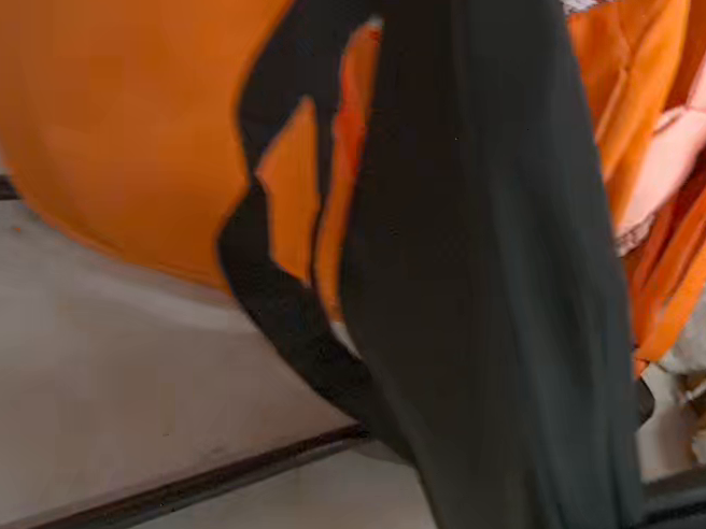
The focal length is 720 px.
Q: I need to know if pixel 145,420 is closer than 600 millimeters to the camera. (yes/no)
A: yes
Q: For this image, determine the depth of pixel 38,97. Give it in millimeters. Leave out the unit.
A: 290
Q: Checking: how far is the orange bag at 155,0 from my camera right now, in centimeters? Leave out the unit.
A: 25.3
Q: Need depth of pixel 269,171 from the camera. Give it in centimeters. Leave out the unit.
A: 24.8
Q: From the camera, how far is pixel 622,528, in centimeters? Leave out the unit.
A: 15.3
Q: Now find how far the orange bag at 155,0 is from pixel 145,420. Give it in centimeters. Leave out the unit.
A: 24.1
